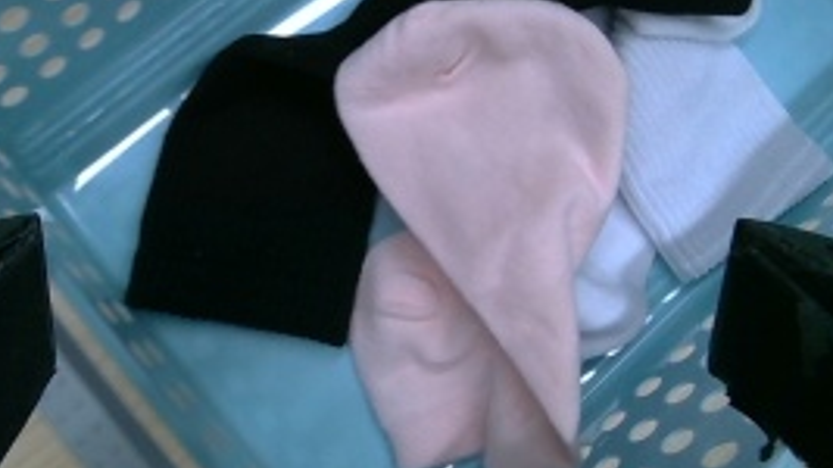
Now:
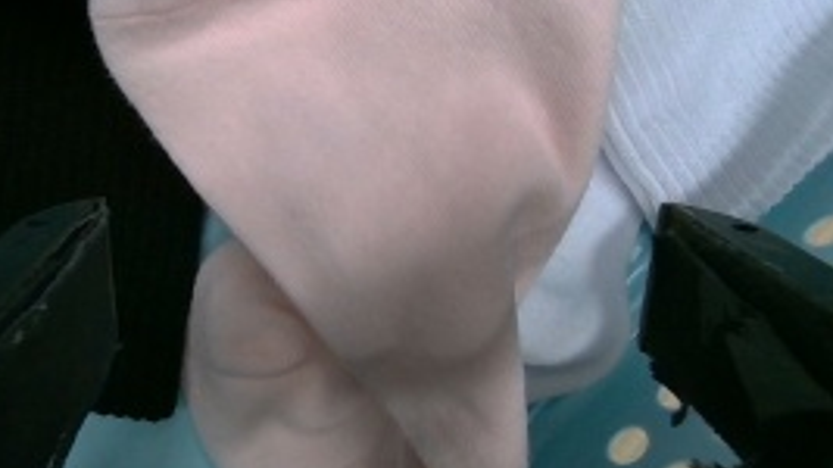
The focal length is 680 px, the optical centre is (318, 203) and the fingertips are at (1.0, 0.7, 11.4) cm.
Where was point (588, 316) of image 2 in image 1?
[618, 301]
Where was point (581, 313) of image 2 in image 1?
[614, 298]
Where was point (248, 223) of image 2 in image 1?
[410, 211]
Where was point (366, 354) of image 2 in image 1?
[482, 291]
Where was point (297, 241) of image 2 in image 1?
[440, 222]
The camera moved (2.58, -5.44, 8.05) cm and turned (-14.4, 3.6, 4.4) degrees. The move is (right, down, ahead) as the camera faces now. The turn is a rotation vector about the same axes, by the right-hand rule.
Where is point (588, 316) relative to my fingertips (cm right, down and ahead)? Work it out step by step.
Same point in image 1: (618, 301)
Lens distortion: small
Corrected for the turn = (618, 301) rotated by (14.4, -3.6, -4.4) degrees = (568, 108)
Shift in y = 108 − 316 = -208 px
Pixels from centre = 108 − 203 = -95 px
Depth = (focal length × move down − pixels from centre × move ahead) / shift = (680 × (-5.44) − (-95) × 8.05) / (-208) = (-3699.2 − (-764.75)) / (-208) = -2934.45 / (-208) = 14.1 cm
Right of the camera = (x − centre x) × depth / focal length = (588 − 318) × 14.1 / 680 = 5.6 cm
Down from the camera = (y − centre y) × depth / focal length = (316 − 203) × 14.1 / 680 = 2.3 cm
Offset = (right, down, depth) − fingertips = (5.6, 2.3, 14.1) − (1.0, 0.7, 11.4) = (4.6, 1.6, 2.7) cm
Between the fingers? no
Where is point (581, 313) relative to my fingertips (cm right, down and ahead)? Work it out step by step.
Same point in image 1: (614, 298)
Lens distortion: small
Corrected for the turn = (614, 298) rotated by (14.4, -3.6, -4.4) degrees = (564, 105)
Shift in y = 105 − 313 = -208 px
Pixels from centre = 105 − 203 = -98 px
Depth = (focal length × move down − pixels from centre × move ahead) / shift = (680 × (-5.44) − (-98) × 8.05) / (-208) = (-3699.2 − (-788.9)) / (-208) = -2910.3 / (-208) = 14.0 cm
Right of the camera = (x − centre x) × depth / focal length = (581 − 318) × 14.0 / 680 = 5.4 cm
Down from the camera = (y − centre y) × depth / focal length = (313 − 203) × 14.0 / 680 = 2.3 cm
Offset = (right, down, depth) − fingertips = (5.4, 2.3, 14.0) − (1.0, 0.7, 11.4) = (4.4, 1.6, 2.6) cm
Between the fingers? no
